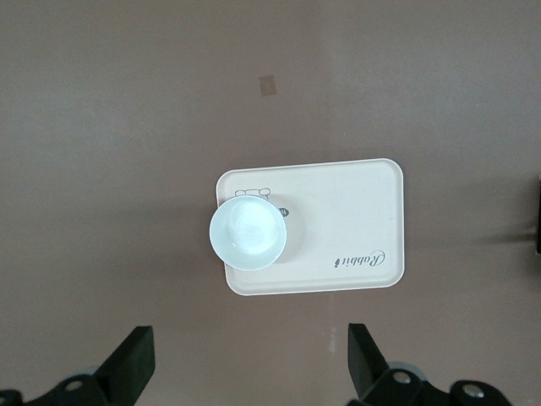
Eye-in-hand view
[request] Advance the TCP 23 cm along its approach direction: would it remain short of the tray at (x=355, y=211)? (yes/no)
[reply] yes
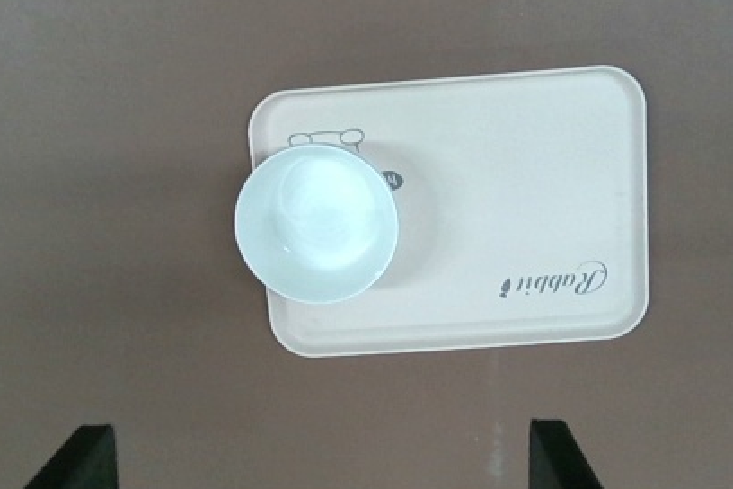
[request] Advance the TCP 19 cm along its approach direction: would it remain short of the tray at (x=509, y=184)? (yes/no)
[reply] yes
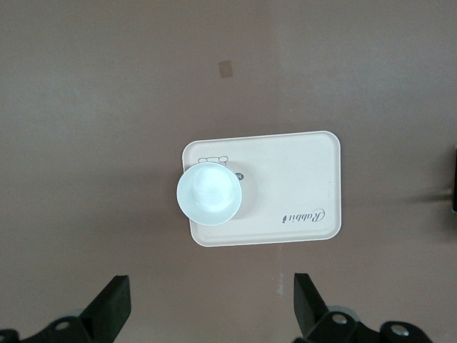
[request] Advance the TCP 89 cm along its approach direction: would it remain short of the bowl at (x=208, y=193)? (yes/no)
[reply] no
